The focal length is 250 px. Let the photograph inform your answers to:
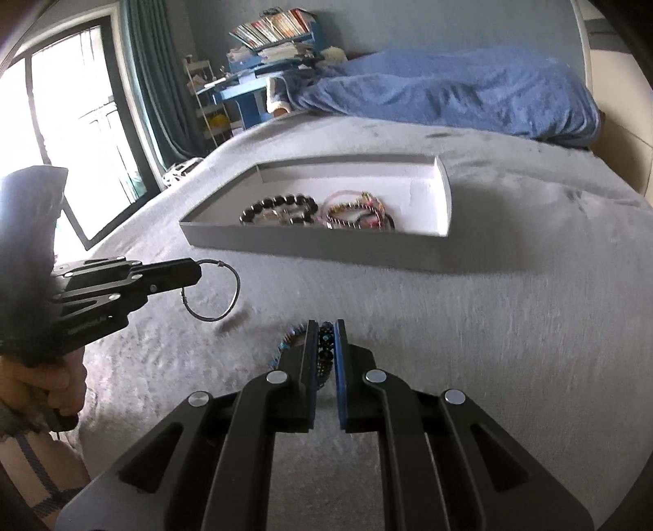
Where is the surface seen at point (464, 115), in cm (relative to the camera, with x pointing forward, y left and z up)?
(64.8, -48.6, 52.6)

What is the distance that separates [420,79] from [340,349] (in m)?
1.02

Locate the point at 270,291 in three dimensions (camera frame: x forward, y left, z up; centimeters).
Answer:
(20.6, 4.4, -1.9)

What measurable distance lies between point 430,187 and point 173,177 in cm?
174.0

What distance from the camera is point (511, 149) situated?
426 millimetres

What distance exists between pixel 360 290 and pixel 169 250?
26.5 cm

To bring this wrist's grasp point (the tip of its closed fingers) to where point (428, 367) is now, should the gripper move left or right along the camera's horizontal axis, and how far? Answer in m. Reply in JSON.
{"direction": "right", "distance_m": 0.062}

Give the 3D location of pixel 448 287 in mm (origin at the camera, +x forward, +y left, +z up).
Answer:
(175, -96, -15)

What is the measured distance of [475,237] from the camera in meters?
0.21

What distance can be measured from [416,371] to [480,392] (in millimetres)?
43

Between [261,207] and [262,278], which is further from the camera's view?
[261,207]

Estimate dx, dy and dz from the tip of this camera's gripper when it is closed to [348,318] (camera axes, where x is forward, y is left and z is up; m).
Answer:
(0.043, -0.017, 0.001)

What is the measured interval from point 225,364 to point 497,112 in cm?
98.4

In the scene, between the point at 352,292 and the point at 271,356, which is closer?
the point at 271,356

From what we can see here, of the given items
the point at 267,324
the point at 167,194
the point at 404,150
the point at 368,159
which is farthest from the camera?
the point at 167,194

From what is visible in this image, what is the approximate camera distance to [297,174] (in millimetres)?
377

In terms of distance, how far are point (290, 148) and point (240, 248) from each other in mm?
418

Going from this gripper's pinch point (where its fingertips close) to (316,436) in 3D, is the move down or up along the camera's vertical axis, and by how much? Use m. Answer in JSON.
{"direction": "down", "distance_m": 0.053}

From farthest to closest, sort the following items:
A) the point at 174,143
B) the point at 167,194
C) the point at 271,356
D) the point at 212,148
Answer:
the point at 212,148
the point at 174,143
the point at 167,194
the point at 271,356

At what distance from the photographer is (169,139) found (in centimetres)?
151.3

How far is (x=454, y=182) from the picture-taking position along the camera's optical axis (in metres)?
0.31

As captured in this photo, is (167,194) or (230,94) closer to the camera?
(167,194)

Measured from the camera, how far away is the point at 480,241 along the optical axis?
0.681 ft

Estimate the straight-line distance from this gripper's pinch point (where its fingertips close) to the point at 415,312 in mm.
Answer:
73

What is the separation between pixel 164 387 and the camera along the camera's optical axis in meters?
0.14

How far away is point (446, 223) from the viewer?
0.585ft

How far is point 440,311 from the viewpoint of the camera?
16.0 centimetres
